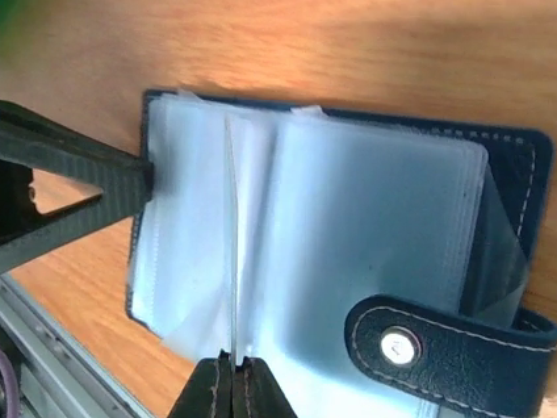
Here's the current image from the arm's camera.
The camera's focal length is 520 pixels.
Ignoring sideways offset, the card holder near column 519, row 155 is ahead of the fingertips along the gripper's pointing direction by 37 mm.
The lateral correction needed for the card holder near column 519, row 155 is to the right.
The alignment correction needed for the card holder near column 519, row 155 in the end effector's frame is 64 mm to the right and 31 mm up.
